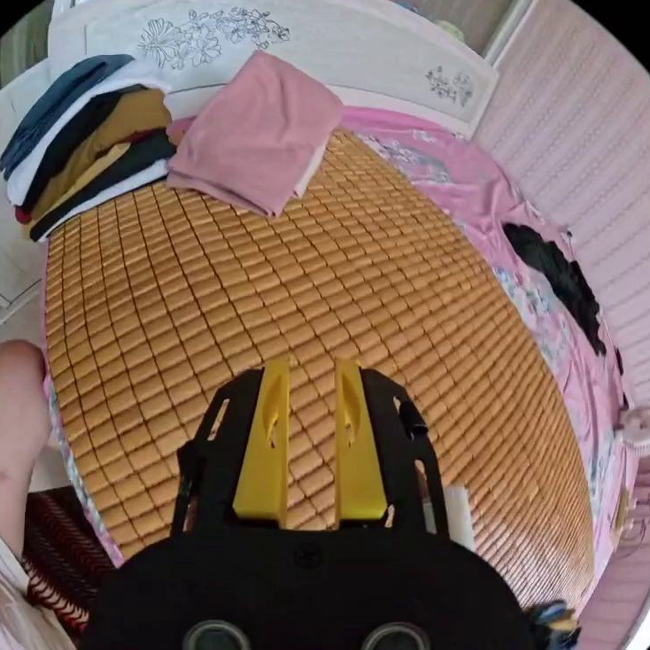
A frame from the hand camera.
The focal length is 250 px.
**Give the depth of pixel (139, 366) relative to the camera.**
24.1cm

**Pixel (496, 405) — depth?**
35.2cm

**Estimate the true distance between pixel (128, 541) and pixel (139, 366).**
21.0cm

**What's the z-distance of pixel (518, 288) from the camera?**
52.4cm

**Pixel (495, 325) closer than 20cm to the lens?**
no

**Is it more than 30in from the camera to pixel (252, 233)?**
no

